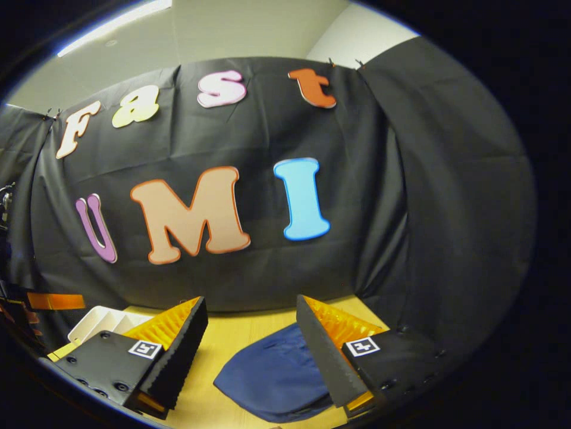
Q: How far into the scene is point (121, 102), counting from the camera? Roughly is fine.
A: about 46cm
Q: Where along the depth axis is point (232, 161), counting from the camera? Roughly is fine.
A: about 58cm
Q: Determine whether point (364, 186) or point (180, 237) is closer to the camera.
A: point (180, 237)
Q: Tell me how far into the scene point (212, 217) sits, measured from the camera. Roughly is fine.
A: about 58cm
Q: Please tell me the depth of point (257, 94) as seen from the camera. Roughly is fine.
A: about 61cm
